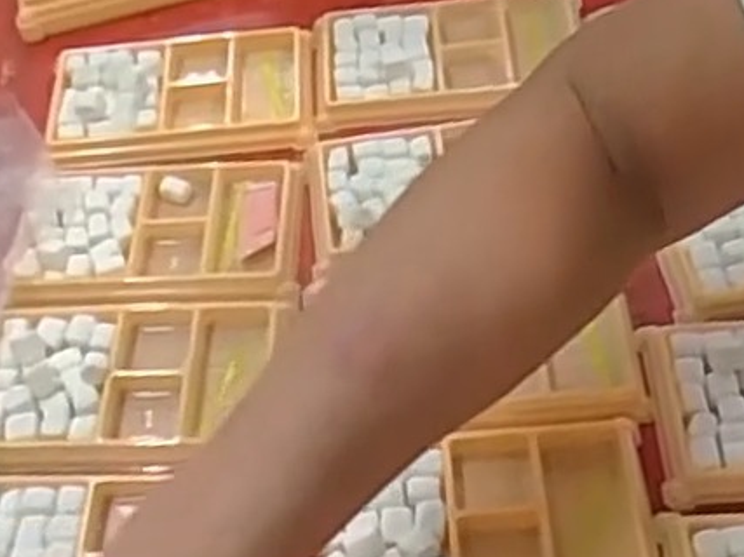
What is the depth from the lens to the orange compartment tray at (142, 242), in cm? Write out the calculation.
Opposite edges: (26, 238), (306, 228)
Physical size across the view ≈ 13.1 cm
Size in pixels = √((306 - 26)² + (238 - 228)²) = 280 px
Focal length ≈ 1170 px
Distance from the camera = focal length · physical size / size in pixels = 1170 · 13.1 / 280 = 54.7 cm
